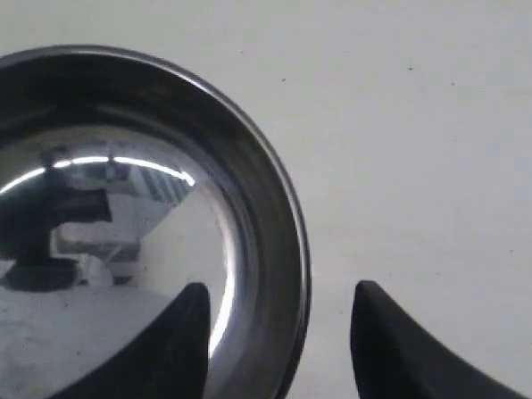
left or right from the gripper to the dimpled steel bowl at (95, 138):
left
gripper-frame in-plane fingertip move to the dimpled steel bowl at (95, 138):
0.064 m left / 0.037 m up
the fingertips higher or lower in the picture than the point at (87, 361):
higher
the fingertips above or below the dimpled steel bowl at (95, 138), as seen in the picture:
below
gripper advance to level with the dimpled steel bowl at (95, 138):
0.051 m
